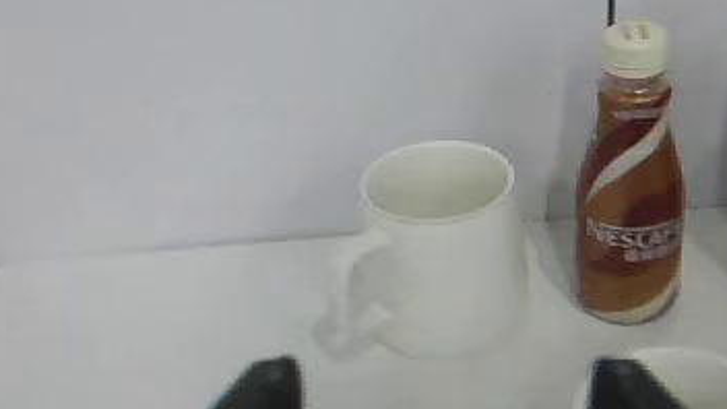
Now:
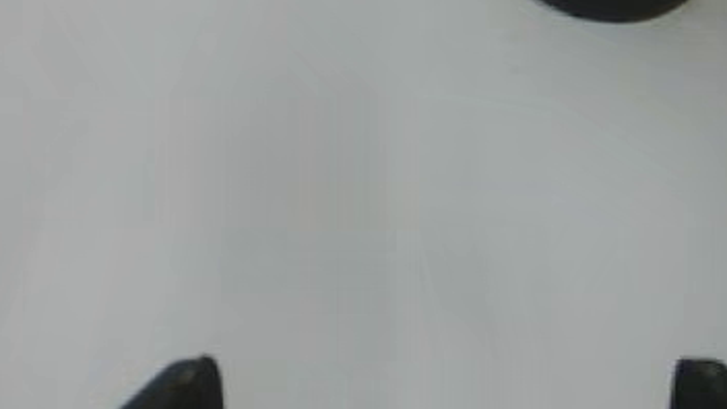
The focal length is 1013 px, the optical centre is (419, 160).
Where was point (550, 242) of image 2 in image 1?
out of view
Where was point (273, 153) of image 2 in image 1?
out of view
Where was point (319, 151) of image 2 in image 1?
out of view
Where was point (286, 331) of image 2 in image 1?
out of view
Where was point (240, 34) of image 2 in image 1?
out of view
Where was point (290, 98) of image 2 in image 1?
out of view
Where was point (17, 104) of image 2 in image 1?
out of view
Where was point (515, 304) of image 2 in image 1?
out of view
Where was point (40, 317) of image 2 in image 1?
out of view
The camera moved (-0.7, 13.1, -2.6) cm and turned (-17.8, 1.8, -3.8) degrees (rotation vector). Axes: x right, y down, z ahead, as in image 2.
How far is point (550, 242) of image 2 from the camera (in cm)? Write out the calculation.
Same point in image 1: out of view, so can't triangulate
Depth by eye: about 36.4 cm
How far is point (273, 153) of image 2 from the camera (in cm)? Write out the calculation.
Same point in image 1: out of view, so can't triangulate
Depth by eye: about 39.2 cm
